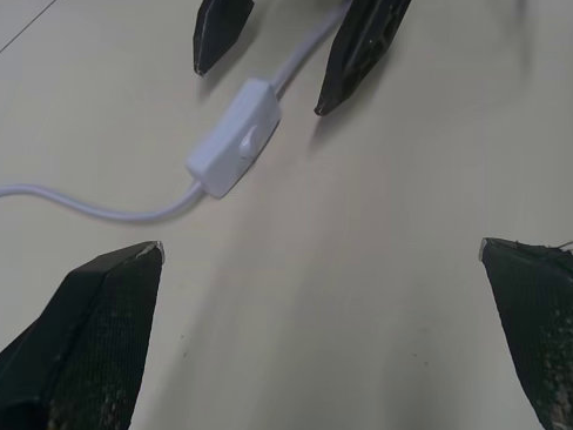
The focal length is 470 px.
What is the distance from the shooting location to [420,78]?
0.774ft

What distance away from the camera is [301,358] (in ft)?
0.567

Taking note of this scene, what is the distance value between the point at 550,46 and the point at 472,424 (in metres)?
0.193

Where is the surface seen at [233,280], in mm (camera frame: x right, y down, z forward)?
(-22, 27, 194)

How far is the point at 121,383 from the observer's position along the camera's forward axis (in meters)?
0.077

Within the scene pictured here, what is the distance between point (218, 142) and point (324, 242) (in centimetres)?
6.4

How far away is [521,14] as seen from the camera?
251 millimetres

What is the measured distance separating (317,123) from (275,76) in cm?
4.2

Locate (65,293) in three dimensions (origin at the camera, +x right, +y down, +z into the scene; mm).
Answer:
(-35, 12, 72)

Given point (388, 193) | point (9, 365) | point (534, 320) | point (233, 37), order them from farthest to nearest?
point (233, 37) → point (388, 193) → point (534, 320) → point (9, 365)

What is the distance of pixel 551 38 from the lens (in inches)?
9.42

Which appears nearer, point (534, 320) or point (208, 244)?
point (534, 320)

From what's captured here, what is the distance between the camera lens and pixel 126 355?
8.0cm

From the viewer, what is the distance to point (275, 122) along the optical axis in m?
0.230

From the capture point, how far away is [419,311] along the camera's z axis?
0.570 ft

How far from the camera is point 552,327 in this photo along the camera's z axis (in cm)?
7.6

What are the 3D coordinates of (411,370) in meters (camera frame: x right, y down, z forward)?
(0.044, 0.055, 0.164)

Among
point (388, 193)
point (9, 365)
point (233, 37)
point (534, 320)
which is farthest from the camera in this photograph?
point (233, 37)

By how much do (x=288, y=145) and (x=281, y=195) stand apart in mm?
30

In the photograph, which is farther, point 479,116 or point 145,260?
point 479,116

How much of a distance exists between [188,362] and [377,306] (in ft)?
0.249

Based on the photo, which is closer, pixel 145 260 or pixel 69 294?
pixel 69 294
